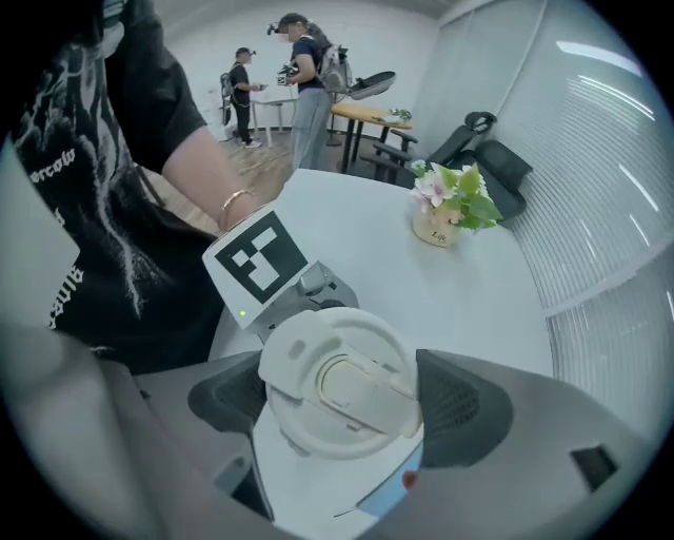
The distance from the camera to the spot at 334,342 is 75 millimetres.
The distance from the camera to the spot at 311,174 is 493 millimetres.
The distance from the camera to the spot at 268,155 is 2007 millimetres.
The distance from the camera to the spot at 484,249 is 425 millimetres.
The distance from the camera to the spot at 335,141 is 2344 millimetres.
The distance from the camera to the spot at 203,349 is 219 millimetres.
